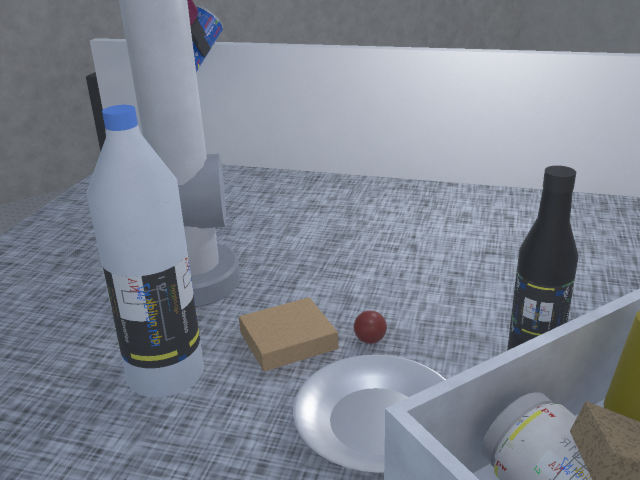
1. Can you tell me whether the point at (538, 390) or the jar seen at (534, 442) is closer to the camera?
jar seen at (534, 442)
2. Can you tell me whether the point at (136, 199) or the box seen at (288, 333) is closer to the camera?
point at (136, 199)
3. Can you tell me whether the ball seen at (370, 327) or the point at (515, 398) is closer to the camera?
point at (515, 398)
